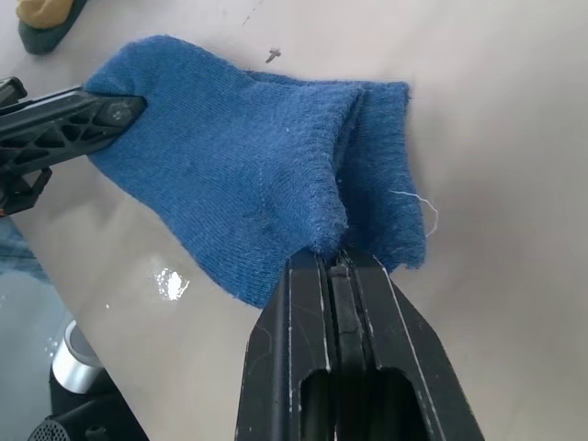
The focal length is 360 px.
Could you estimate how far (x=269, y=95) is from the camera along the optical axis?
0.481ft

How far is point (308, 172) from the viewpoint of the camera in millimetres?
103

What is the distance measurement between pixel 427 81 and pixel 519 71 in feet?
0.099

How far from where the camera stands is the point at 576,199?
0.362 feet

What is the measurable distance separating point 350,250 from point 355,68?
3.89 inches

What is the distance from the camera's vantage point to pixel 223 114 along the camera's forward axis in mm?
155

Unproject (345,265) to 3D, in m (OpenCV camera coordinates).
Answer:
(0.013, 0.010, 0.080)

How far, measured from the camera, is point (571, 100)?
116 millimetres

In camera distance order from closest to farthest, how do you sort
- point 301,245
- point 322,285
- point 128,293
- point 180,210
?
point 322,285, point 301,245, point 180,210, point 128,293

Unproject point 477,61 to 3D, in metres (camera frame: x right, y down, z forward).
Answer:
(0.069, -0.058, 0.131)

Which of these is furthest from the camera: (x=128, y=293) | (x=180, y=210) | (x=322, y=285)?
(x=128, y=293)

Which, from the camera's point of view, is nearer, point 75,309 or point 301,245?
point 301,245

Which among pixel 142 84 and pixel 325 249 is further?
pixel 142 84

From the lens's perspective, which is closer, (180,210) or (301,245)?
(301,245)

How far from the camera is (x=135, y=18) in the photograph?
0.795 feet

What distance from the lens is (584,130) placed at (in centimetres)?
11.3

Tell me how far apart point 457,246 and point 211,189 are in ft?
0.302

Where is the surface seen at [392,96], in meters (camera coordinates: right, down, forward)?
(0.038, -0.046, 0.133)

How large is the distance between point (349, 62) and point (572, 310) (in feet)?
0.400

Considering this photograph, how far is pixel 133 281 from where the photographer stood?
0.192 meters

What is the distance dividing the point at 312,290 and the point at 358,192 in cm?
5.6

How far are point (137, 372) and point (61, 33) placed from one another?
26.3 centimetres

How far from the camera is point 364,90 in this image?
5.10 inches
